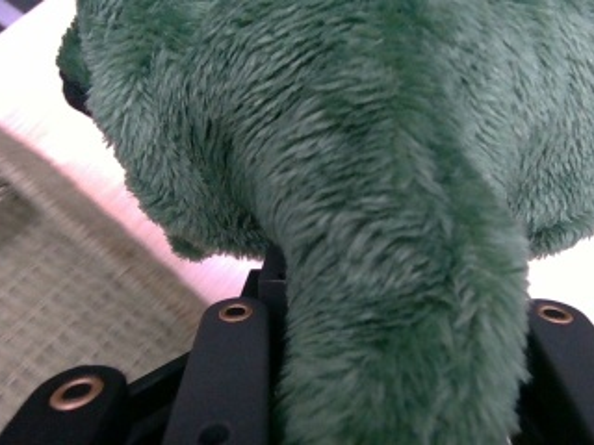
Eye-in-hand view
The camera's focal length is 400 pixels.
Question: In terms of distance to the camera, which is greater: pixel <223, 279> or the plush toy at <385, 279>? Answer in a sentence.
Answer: Pixel <223, 279> is the more distant one.

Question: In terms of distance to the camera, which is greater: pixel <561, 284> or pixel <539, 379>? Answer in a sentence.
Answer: Pixel <561, 284> is the more distant one.

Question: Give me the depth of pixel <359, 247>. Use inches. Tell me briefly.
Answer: Roughly 2.5 in from the viewpoint.

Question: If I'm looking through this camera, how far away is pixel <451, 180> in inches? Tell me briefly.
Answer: Looks like 2.5 in.

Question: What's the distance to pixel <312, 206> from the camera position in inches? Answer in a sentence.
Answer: It's about 2.6 in away.

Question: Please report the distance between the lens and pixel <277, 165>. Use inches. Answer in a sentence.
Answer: I'd estimate 2.8 in.

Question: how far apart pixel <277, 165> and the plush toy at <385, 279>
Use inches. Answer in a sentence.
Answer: I get 1.1 in.

